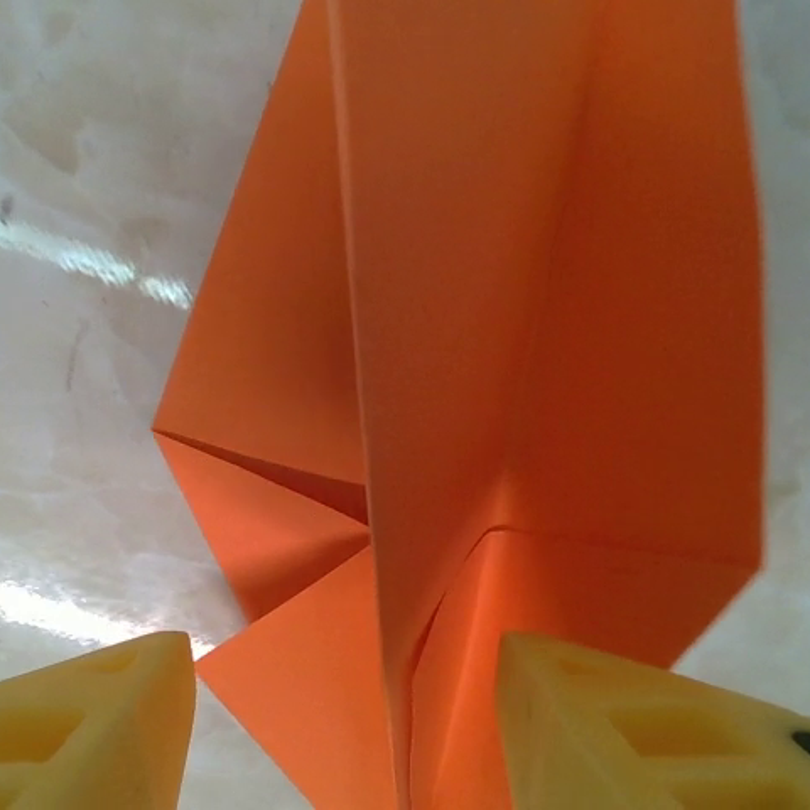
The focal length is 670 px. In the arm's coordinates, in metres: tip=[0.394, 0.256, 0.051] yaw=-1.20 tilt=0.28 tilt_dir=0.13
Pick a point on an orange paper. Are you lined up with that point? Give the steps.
Orange paper: pixel (569, 232)
Going straight down, the gripper lands at: (332, 555)
Gap right in the picture ≈ 0.041 m
Gap up in the picture ≈ 0.061 m
Picture right, in the arm's axes = (cos(yaw), sin(yaw)) = (cos(-1.20), sin(-1.20)) = (0.362, -0.932)
Picture up, in the arm's axes = (-sin(yaw), cos(yaw)) = (0.932, 0.362)
Move = gap right * picture right + gap up * picture up = 0.041 * (0.362, -0.932) + 0.061 * (0.932, 0.362) = (0.072, -0.016) m
Target = tip + move = (0.394, 0.256) + (0.072, -0.016) = (0.466, 0.240) m
Distance to move = sqrt(0.072^2 + (-0.016)^2) = 0.074 m
Lined up (within 0.02 m)? 0.074 >= 0.02, so no
